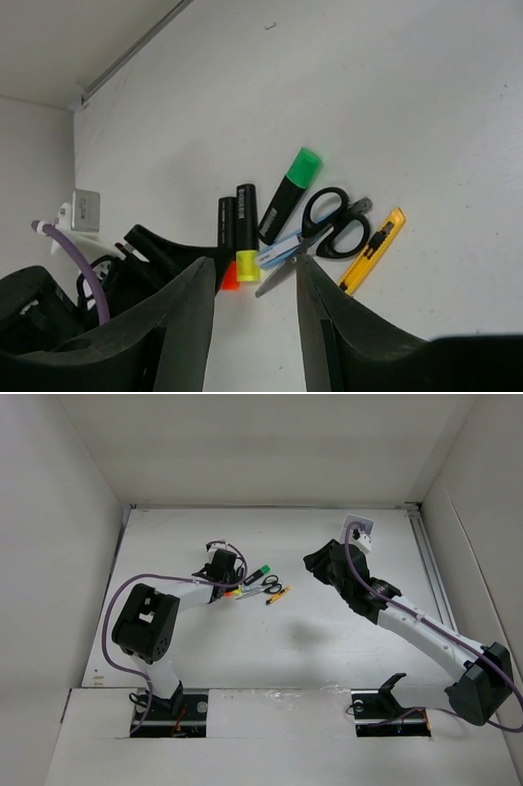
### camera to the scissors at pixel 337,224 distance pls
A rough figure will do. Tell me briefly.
Approximately 37 cm.

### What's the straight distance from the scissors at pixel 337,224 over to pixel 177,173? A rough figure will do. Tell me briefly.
About 27 cm.

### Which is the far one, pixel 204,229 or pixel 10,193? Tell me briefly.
That's pixel 10,193.

